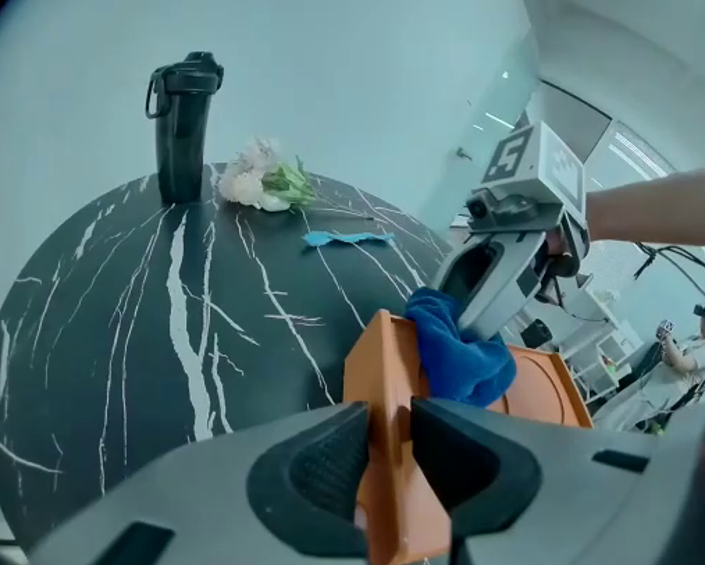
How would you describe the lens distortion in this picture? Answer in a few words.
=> Strong, wide-angle fisheye distortion.
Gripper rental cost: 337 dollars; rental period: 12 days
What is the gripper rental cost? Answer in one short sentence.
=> The gripper rental cost is 337 dollars.
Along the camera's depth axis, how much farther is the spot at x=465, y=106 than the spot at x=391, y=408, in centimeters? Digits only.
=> 113
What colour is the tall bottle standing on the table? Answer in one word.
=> Black
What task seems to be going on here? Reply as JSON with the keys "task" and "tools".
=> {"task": "handling a cloth at an open container on a table", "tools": "two grippers"}
